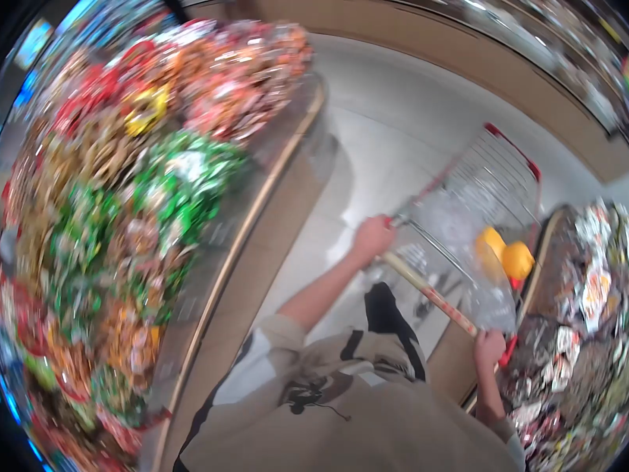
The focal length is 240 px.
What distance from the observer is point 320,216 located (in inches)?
58.33

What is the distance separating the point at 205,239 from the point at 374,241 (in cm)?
48.7

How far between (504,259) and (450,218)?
0.23m

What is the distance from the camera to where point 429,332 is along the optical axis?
140.6 cm

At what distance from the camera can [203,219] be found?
0.63 m

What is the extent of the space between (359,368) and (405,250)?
1.27 meters

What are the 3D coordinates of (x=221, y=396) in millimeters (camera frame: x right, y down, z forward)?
(-119, 202, 241)

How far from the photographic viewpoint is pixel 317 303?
16.78 inches

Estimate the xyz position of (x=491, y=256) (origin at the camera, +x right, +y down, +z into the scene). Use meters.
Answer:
(0.464, 0.056, 0.509)

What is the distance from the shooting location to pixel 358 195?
61.55 inches

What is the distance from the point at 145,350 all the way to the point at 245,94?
2.801ft

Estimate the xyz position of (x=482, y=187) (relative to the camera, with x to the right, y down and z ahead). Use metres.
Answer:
(0.822, -0.237, 0.965)

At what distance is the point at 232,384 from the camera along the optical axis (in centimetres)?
26.4

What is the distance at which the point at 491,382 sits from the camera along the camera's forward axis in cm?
38.1

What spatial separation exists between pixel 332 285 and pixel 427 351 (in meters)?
1.52

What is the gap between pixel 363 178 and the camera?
5.301 feet

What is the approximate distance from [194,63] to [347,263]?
0.76 metres

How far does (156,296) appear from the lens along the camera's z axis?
56.1 centimetres
